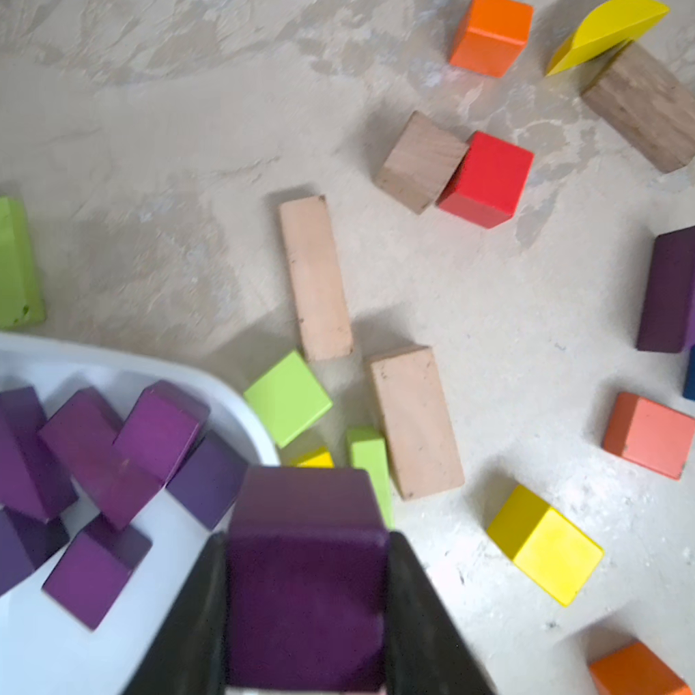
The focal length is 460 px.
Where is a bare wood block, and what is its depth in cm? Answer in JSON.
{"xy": [637, 95], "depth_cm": 22.3}
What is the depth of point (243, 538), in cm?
8.4
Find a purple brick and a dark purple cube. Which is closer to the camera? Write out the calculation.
Purple brick: pixel (309, 536), depth ≈ 8.2 cm
Dark purple cube: pixel (86, 582), depth ≈ 19.6 cm
Depths: 8.2 < 19.6
Answer: purple brick
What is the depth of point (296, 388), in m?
0.202
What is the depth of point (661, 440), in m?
0.213
